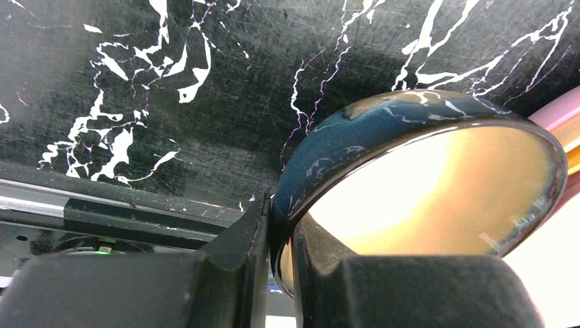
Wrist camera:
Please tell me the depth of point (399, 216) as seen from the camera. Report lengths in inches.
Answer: 6.7 inches
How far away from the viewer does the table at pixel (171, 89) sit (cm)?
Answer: 14.1 centimeters
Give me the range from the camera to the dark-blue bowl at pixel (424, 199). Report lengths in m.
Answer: 0.165 meters
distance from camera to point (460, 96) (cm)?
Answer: 10.1 centimeters
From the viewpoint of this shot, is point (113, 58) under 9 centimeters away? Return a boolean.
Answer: false
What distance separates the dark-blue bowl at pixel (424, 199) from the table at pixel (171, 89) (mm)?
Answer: 145 millimeters
